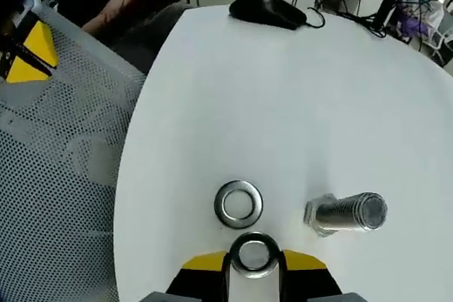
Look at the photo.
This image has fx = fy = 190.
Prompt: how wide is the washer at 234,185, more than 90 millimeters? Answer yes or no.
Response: No

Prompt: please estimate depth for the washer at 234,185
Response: 5.5 inches

